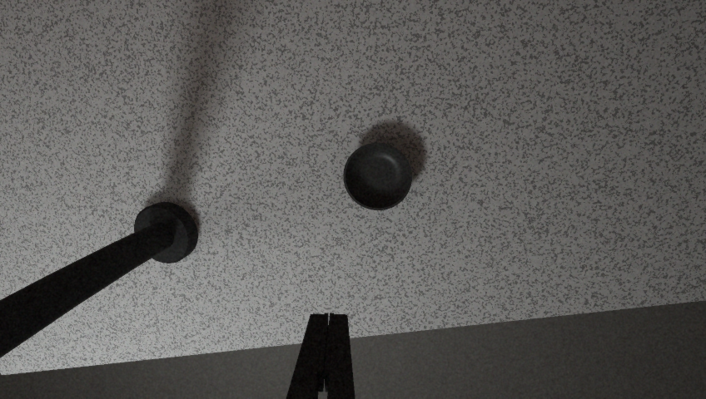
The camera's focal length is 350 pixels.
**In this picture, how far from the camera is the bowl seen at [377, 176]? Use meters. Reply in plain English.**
Along the camera's viewing axis, the bowl seen at [377, 176] is 0.444 m out.

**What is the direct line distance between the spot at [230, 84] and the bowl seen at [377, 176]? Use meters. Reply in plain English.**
The straight-line distance between the spot at [230, 84] and the bowl seen at [377, 176] is 0.223 m.

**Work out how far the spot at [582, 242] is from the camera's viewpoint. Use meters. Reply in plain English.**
In this image, the depth of the spot at [582, 242] is roughly 0.429 m.

